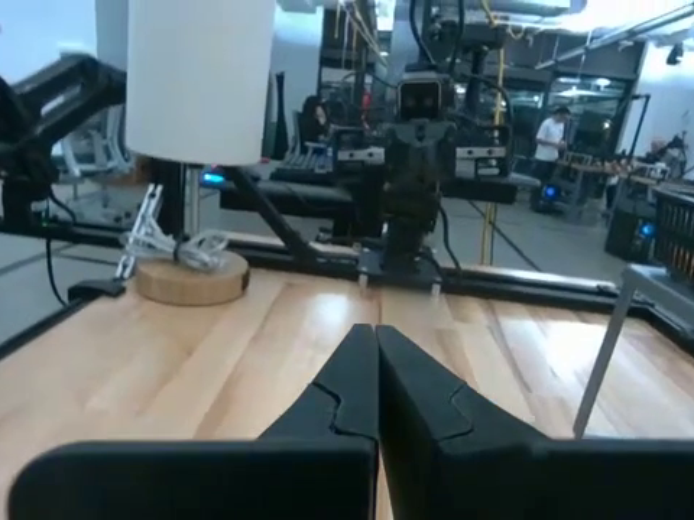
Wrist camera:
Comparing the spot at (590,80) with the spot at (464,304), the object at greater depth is the spot at (590,80).
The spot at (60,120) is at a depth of 72.0 cm.
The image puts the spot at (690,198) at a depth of 29.2 cm.
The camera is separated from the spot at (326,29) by 393.6 cm.
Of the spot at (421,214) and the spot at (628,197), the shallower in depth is the spot at (421,214).
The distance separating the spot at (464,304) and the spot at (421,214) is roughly 14.2 cm.
